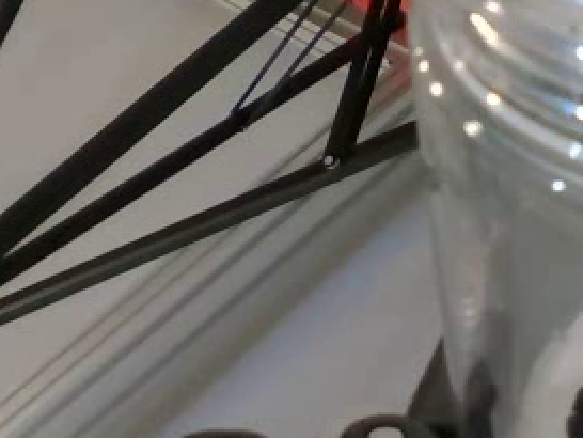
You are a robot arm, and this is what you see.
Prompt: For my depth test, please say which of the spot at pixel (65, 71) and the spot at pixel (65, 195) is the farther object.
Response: the spot at pixel (65, 71)

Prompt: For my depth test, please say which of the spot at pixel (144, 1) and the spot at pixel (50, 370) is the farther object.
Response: the spot at pixel (144, 1)

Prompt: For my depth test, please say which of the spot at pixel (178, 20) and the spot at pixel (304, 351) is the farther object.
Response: the spot at pixel (178, 20)

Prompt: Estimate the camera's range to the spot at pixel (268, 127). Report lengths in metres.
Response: 1.20m

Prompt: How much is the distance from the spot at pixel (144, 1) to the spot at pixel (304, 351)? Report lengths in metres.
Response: 0.99m

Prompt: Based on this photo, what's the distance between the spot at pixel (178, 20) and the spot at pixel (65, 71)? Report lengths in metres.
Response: 0.22m

